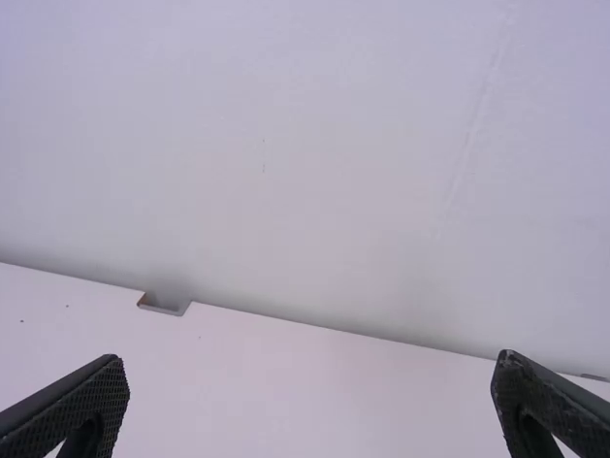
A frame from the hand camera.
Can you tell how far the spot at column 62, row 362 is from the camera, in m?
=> 0.410
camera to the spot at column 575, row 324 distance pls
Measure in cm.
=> 46.9
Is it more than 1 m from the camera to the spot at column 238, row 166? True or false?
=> false
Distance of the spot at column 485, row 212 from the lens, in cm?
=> 41.8
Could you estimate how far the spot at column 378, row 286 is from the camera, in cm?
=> 48.6
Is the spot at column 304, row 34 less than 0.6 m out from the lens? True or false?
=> true
